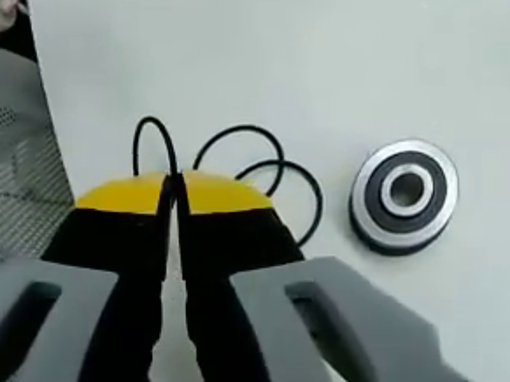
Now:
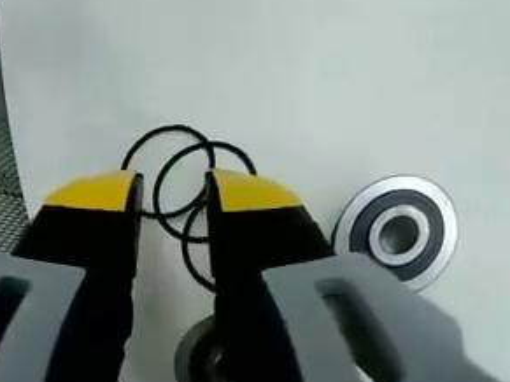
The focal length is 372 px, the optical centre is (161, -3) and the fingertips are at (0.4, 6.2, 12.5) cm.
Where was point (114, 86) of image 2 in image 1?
[148, 86]
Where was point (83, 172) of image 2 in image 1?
[115, 174]
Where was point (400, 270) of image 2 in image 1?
[408, 223]
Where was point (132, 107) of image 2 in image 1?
[166, 105]
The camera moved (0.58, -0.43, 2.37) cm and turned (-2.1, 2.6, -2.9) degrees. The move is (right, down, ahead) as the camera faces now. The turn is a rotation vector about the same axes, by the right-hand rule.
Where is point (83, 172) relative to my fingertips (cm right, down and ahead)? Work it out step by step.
Match in image 1: (115, 174)
Lens distortion: too large to triangulate
Estimated depth ≈ 16.2 cm
Right of the camera ≈ -3.7 cm
Down from the camera ≈ 8.4 cm
From the fingertips = (right, down, depth) - fingertips = (-3.7, 8.4, 16.2) - (0.4, 6.2, 12.5) = (-4.1, 2.2, 3.7) cm
Would closing now pinch that exact spot? no
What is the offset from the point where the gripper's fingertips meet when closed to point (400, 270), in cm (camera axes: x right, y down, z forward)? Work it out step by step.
Match in image 1: (408, 223)
Lens distortion: too large to triangulate
Estimated depth ≈ 7.0 cm
Right of the camera ≈ 7.1 cm
Down from the camera ≈ 8.1 cm
From the fingertips = (right, down, depth) - fingertips = (7.1, 8.1, 7.0) - (0.4, 6.2, 12.5) = (6.7, 1.9, -5.5) cm
Would closing now pinch that exact spot? no
